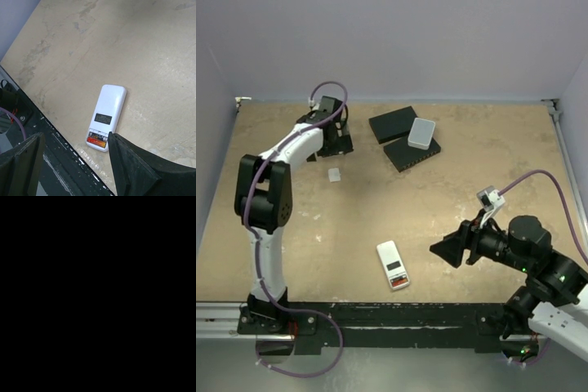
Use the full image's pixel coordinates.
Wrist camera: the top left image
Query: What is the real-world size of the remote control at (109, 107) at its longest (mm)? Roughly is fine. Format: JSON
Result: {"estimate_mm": 133}
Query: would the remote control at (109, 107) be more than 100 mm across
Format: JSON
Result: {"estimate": false}
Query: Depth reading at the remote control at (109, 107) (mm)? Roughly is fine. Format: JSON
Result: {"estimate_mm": 354}
